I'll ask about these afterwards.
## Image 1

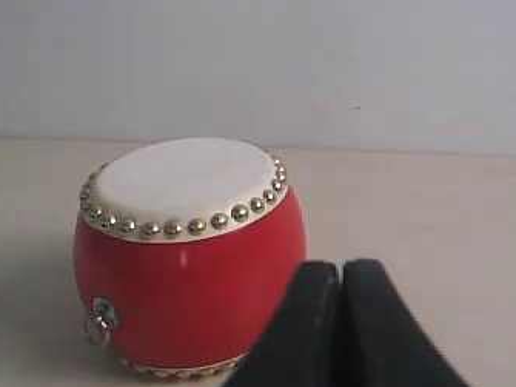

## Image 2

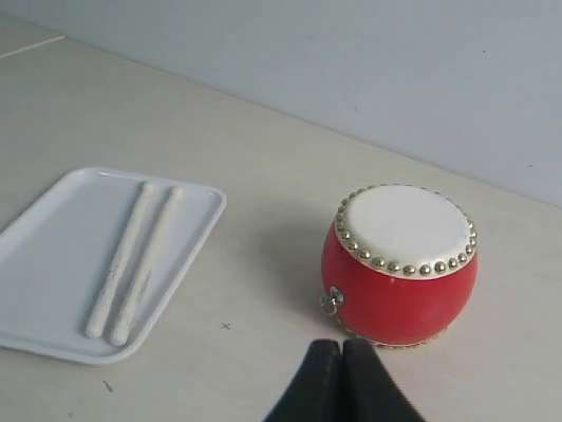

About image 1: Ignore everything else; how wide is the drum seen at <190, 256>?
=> ~13.1 cm
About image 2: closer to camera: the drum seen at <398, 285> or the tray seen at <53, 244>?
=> the drum
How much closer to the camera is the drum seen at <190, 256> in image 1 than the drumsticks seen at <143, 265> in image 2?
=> 11.4 cm
